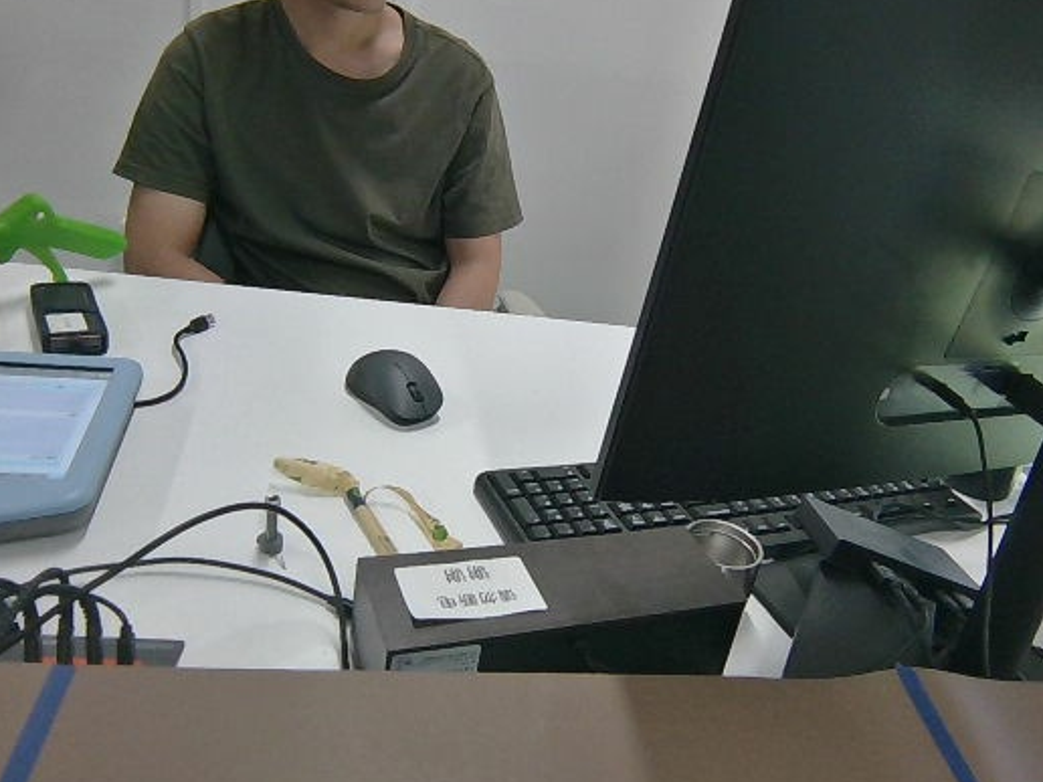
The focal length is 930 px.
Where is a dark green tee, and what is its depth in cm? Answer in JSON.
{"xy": [332, 180], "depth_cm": 121.8}
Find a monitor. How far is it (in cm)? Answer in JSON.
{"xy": [938, 122], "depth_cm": 47.3}
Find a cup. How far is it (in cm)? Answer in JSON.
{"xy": [728, 544], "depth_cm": 68.2}
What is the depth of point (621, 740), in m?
0.41
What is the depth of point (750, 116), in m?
0.43
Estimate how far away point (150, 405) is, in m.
0.79
